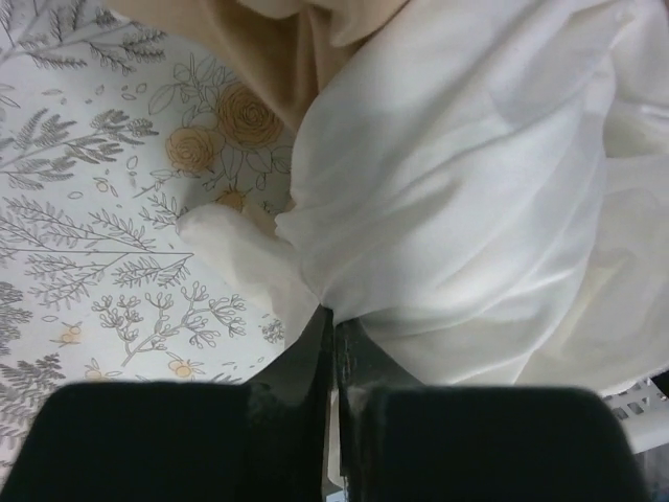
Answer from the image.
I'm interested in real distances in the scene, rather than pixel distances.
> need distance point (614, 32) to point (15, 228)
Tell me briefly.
~0.310 m
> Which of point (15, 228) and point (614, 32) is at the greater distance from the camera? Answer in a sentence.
That would be point (15, 228).
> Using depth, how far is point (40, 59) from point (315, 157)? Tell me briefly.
Roughly 0.182 m.
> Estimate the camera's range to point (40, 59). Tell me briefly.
About 0.209 m from the camera.
